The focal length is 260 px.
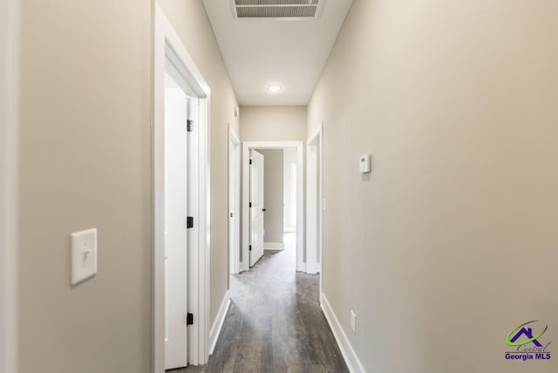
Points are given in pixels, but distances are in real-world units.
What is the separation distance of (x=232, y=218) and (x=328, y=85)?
2.22 meters

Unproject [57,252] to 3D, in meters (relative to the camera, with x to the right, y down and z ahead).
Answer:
(-0.50, 0.15, 0.59)

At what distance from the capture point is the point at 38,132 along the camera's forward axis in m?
0.54

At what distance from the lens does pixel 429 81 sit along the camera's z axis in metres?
0.98

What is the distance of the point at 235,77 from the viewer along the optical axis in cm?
305

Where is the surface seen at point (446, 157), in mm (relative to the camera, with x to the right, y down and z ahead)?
(561, -96, 884)

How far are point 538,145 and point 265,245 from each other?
526 centimetres

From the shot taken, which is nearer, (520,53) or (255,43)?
(520,53)

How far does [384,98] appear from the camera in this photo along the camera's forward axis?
4.48ft

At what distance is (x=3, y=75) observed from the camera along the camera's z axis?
460mm

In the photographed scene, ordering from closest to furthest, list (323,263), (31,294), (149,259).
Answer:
(31,294)
(149,259)
(323,263)

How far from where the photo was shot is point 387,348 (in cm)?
132

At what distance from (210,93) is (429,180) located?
67.2 inches

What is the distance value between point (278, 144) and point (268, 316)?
7.79 feet

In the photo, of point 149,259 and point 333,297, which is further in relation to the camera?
point 333,297

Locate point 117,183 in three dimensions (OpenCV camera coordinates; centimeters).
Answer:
(-51, -1, 83)

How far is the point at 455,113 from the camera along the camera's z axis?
33.0 inches

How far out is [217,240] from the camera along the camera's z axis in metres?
2.36

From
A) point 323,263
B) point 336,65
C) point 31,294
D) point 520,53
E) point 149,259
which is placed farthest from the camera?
point 323,263

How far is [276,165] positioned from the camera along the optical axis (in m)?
5.73

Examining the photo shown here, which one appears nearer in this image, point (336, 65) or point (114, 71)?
point (114, 71)

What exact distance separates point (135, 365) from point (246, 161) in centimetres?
325

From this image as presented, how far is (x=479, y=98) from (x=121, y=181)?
1.10 metres
